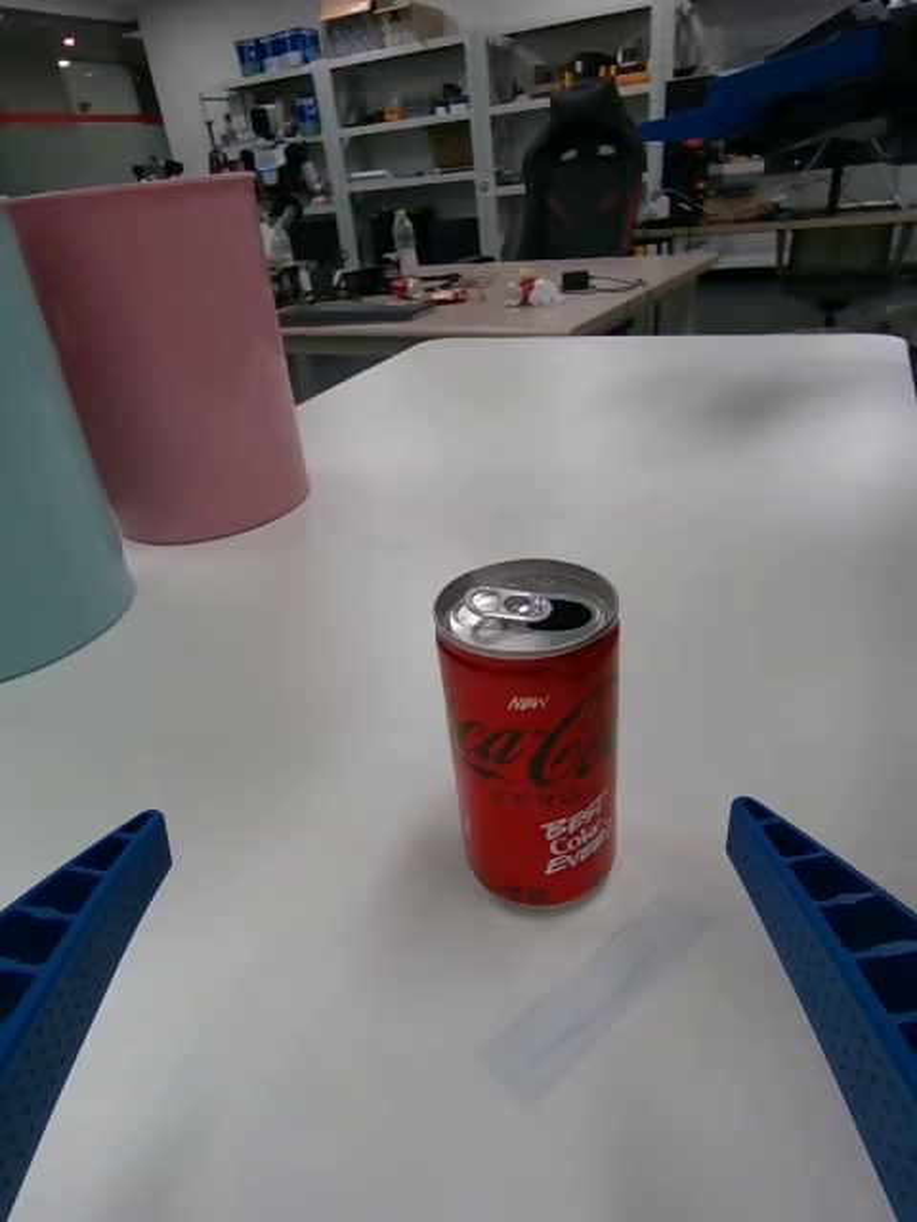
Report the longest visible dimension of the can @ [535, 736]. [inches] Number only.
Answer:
4.4
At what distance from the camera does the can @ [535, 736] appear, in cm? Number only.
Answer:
20.6
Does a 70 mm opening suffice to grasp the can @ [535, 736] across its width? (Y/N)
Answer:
Y
